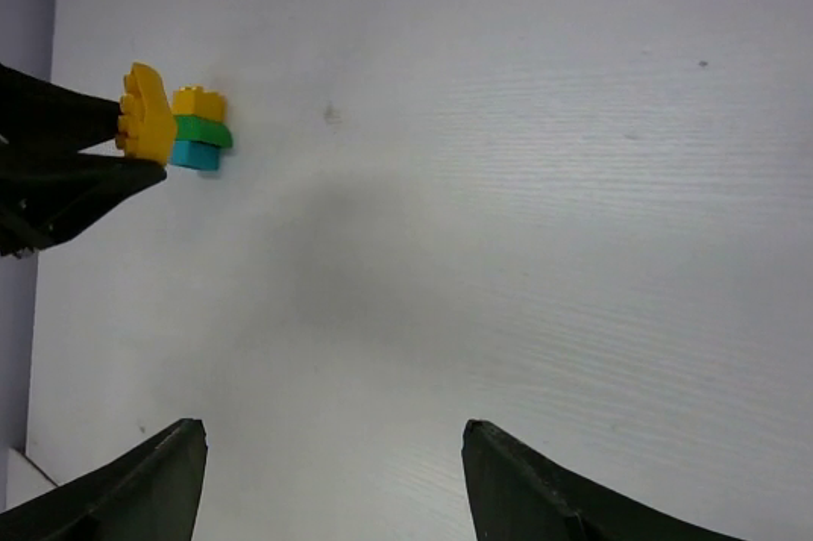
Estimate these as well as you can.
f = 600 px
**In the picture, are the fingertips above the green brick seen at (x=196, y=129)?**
No

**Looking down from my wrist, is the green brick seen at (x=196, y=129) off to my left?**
Yes

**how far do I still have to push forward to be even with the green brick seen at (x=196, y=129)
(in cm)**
35.4

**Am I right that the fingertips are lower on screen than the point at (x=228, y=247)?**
Yes

